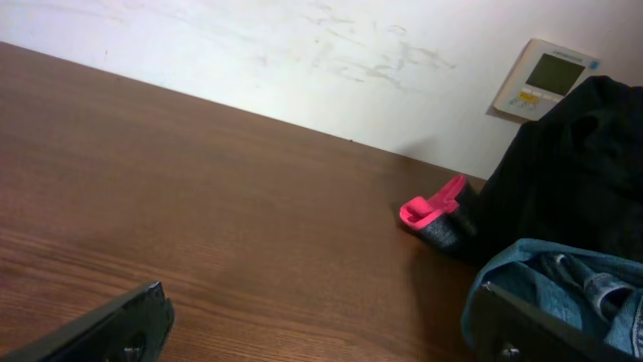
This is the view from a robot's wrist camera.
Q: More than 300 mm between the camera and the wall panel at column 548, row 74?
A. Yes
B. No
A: A
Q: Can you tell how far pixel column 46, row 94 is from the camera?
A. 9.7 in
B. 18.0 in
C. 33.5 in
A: B
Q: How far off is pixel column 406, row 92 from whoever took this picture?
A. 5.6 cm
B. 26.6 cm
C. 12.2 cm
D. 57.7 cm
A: D
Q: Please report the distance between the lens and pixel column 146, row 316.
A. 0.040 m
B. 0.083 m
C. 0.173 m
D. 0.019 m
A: B
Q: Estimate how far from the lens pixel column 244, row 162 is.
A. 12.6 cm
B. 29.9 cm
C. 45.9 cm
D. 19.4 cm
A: C
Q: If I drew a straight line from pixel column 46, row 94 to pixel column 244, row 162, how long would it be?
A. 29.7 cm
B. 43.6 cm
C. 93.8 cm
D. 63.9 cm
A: A
